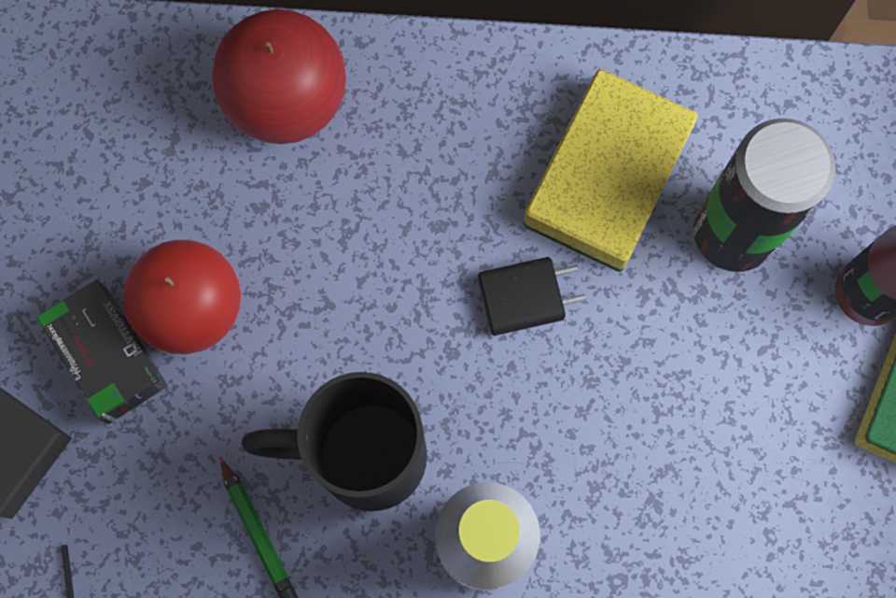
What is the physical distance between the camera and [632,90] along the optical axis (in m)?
0.802

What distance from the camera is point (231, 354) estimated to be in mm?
795

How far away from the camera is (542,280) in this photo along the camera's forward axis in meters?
0.790

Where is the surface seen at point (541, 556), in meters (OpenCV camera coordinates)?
(0.056, 0.153, 0.766)

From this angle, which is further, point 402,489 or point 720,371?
point 720,371

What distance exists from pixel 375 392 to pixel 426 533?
0.098 meters

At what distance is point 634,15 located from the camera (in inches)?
53.81

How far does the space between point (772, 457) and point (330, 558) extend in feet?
0.897

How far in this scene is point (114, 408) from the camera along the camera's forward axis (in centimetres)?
76.3

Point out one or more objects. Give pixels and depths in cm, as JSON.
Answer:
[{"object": "can", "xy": [763, 193], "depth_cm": 67.7}, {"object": "plug", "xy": [524, 295], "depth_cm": 78.8}]

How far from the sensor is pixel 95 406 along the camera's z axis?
2.499 feet

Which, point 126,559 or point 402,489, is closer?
point 402,489

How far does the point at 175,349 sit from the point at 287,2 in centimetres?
72.7

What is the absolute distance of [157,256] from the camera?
0.749m

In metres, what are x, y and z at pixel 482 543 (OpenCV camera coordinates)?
(0.017, 0.120, 0.630)

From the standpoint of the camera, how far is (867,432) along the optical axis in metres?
0.758

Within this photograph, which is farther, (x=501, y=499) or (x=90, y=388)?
(x=90, y=388)

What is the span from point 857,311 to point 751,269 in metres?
0.068
